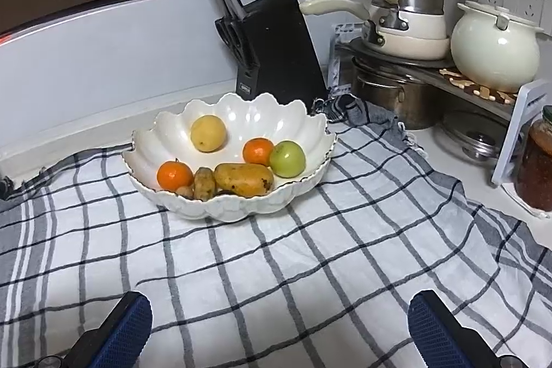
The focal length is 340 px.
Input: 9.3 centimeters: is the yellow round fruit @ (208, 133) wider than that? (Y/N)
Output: N.
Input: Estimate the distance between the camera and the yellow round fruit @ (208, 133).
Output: Roughly 49.2 centimeters.
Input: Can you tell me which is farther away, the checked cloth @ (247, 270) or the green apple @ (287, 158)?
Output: The green apple.
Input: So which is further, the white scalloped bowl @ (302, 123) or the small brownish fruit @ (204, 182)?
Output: The white scalloped bowl.
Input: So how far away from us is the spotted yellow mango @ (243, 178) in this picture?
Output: Roughly 40.8 centimeters.
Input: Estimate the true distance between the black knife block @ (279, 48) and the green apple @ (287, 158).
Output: Roughly 21.2 centimeters.
